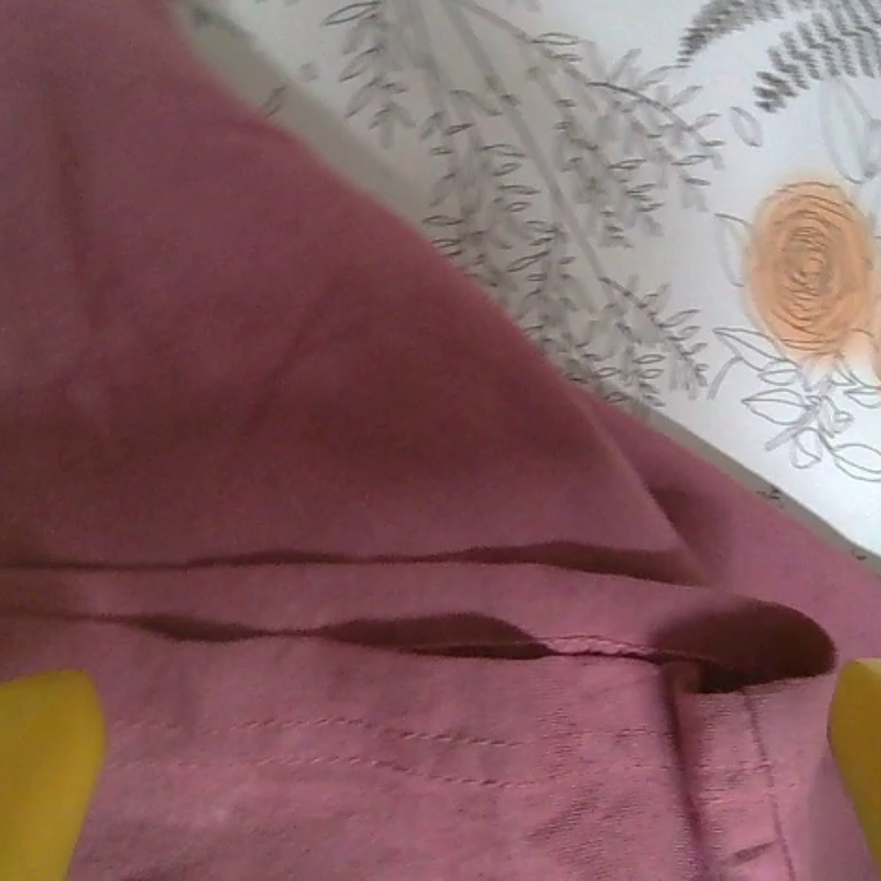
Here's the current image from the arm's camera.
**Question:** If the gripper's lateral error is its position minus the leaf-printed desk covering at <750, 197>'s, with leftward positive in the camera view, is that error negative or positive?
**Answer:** Positive.

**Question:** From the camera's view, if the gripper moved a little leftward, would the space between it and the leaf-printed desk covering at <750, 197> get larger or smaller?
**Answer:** Larger.

